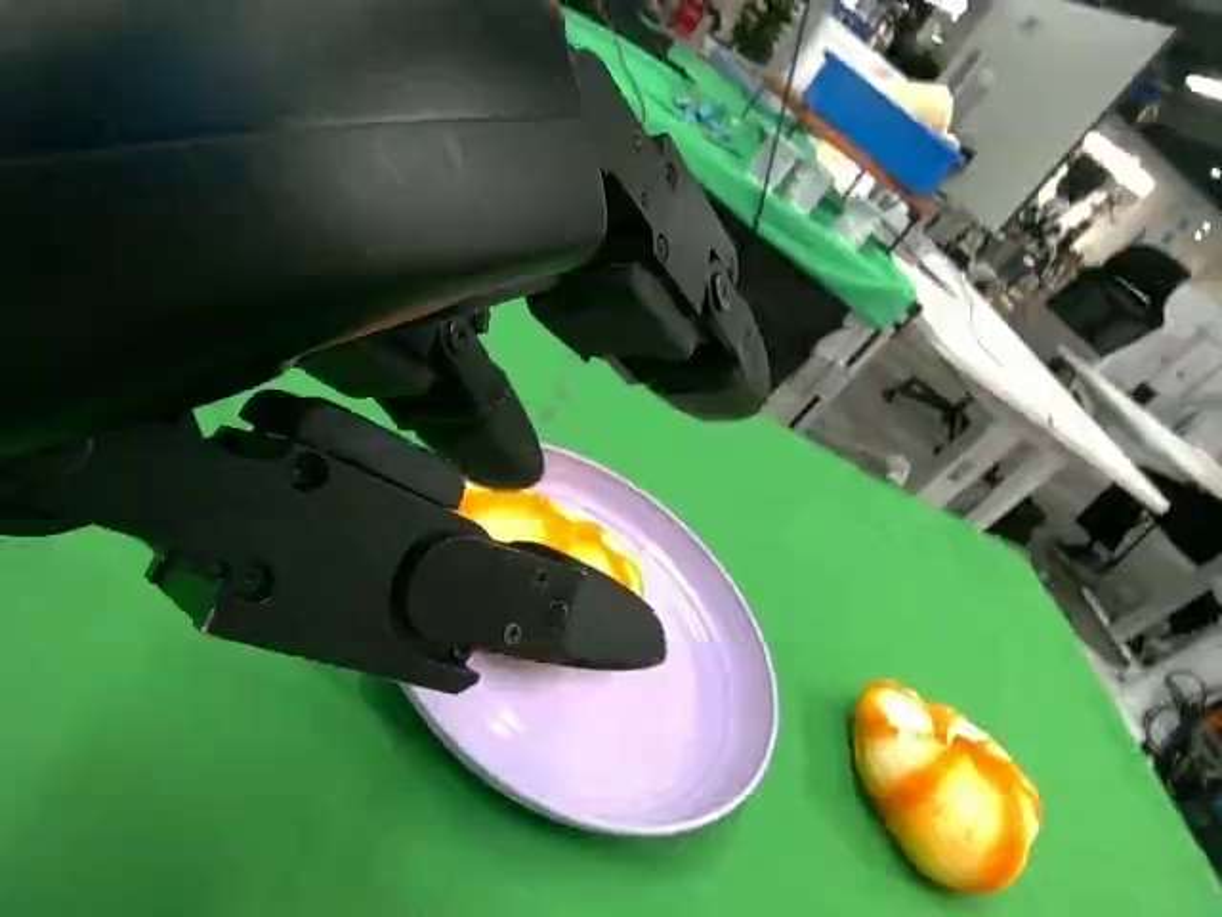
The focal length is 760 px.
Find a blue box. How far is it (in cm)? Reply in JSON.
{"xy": [879, 123], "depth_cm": 103.3}
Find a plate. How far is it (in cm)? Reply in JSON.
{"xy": [667, 757], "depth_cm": 31.1}
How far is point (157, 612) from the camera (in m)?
0.243
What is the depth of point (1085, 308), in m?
2.989
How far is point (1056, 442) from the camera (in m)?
1.221
